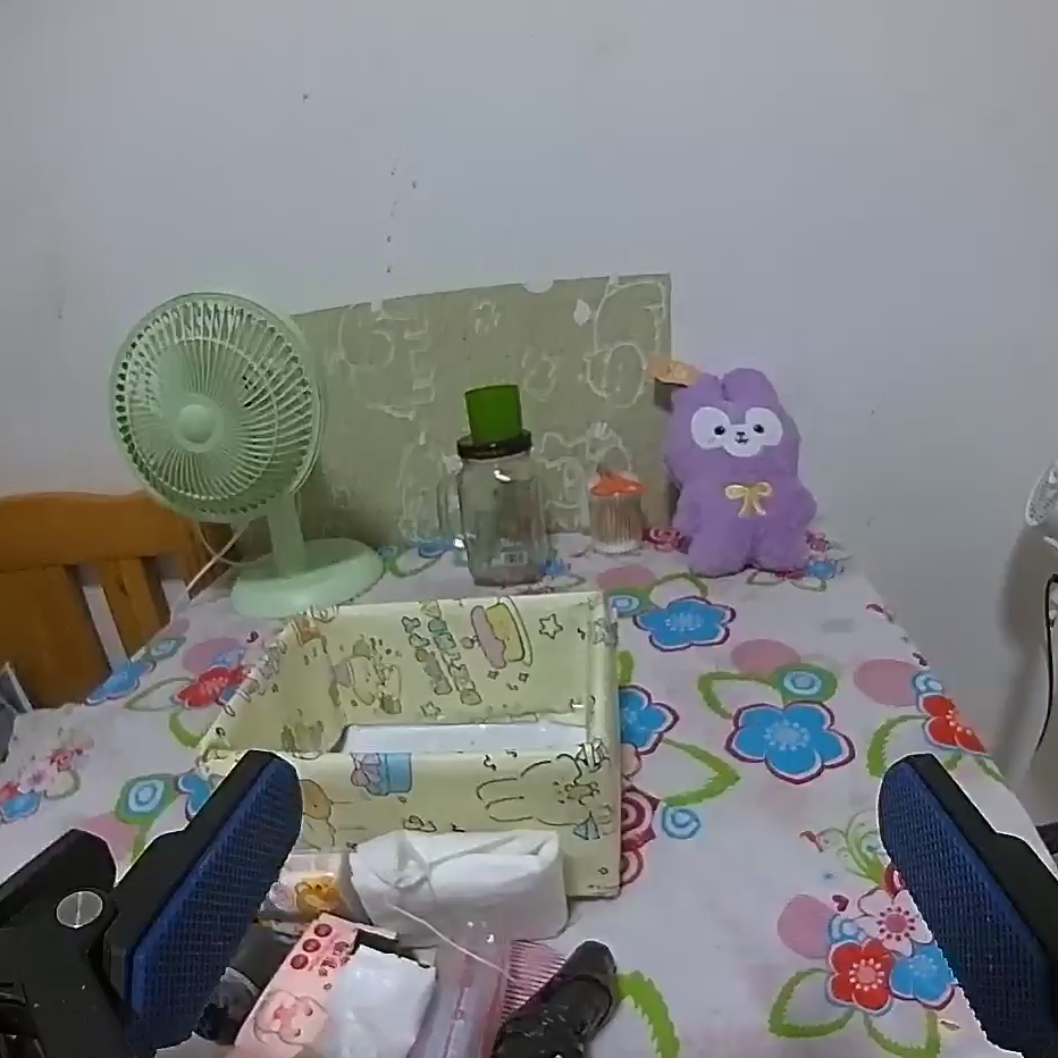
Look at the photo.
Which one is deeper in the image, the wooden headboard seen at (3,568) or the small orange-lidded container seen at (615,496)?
The wooden headboard
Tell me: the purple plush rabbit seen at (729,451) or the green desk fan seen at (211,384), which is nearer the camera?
The green desk fan
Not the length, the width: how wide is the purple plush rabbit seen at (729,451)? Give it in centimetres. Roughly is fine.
12 cm
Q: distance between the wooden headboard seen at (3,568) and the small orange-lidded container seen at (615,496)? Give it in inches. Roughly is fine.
37 in
